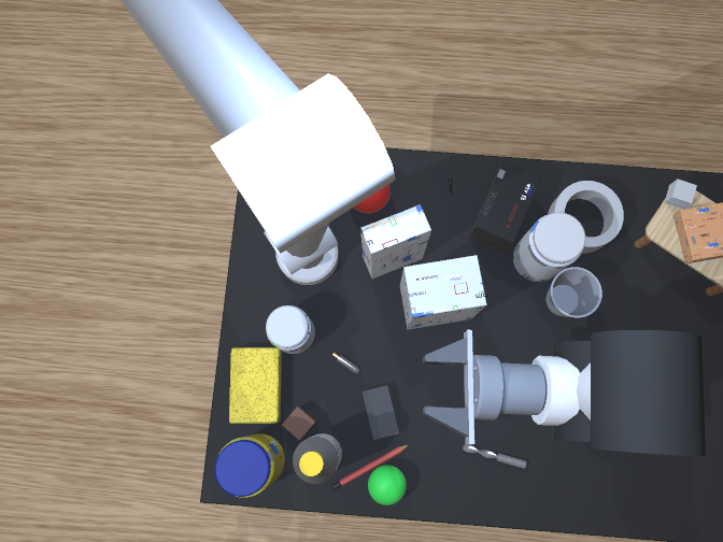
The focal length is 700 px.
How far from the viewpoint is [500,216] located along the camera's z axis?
3.479 ft

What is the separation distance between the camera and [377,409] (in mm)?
1064

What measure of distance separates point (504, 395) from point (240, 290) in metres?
0.528

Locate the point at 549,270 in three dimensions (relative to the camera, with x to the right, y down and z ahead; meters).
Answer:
(0.273, -0.001, 1.020)

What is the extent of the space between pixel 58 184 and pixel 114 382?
0.632 meters

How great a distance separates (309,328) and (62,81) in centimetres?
161.9

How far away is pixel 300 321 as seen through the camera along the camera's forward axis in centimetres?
101.6

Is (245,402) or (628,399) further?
(245,402)

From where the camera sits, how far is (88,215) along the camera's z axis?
213.9cm

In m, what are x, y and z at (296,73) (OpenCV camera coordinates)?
(-0.204, -0.620, 2.214)

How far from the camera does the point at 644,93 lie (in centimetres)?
218.1

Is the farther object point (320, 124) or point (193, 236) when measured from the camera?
point (193, 236)

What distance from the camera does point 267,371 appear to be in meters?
1.063

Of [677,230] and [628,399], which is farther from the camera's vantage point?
[677,230]

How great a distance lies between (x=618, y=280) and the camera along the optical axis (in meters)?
1.117

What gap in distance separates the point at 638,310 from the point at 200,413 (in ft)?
4.358

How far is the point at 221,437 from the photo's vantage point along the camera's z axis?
1.083 m
